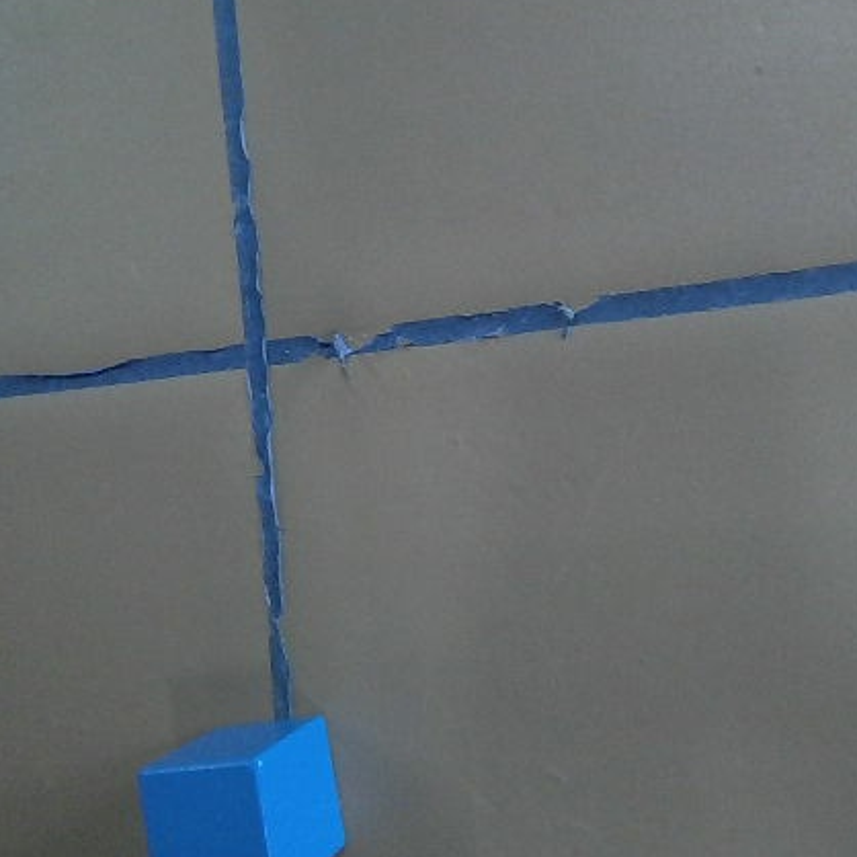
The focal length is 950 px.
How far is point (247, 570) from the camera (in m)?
0.38
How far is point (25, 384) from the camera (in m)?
0.41
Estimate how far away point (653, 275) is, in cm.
33.4
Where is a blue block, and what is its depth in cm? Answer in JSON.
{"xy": [242, 804], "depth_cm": 31.7}
